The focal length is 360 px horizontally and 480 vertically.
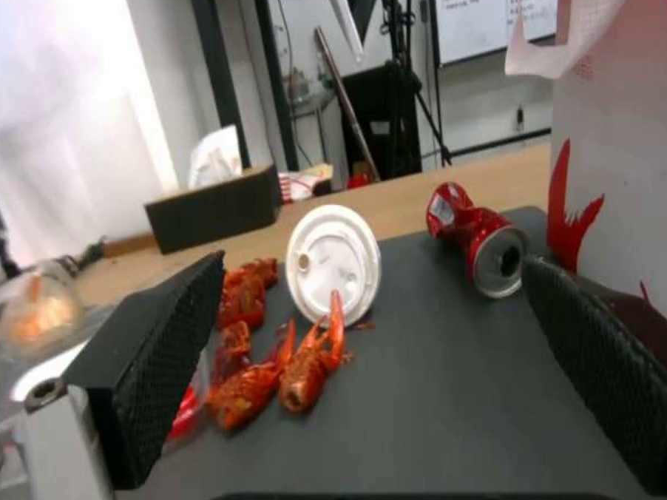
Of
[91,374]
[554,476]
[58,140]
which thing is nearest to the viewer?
[91,374]

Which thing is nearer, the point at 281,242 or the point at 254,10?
the point at 281,242

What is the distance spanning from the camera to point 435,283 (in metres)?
0.381

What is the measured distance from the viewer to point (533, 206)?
1.505 feet

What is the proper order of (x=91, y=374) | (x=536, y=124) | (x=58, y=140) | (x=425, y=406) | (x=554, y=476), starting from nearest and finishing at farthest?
(x=91, y=374)
(x=554, y=476)
(x=425, y=406)
(x=58, y=140)
(x=536, y=124)

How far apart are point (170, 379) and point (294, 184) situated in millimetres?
1162

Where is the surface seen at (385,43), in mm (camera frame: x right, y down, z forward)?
(367, -1090, 2498)

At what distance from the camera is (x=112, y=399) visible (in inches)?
2.72

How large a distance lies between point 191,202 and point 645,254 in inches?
24.87

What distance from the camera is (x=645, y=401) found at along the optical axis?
0.238 ft

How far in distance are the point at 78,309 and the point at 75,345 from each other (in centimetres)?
14.1

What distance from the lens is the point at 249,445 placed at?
268 millimetres

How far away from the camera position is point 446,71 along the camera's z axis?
2.453m

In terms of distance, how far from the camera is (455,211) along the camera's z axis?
1.271 ft

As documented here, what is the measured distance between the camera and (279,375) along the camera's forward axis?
0.973 feet

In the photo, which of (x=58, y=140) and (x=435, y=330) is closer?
(x=435, y=330)

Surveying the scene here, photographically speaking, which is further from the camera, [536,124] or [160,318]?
[536,124]

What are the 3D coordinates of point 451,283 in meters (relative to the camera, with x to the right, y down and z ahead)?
(0.124, 0.027, 0.373)

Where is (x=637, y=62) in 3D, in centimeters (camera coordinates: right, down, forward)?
(15.8, -7.4, 18.2)

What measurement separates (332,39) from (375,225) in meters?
2.246

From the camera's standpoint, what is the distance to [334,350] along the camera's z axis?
1.013 ft
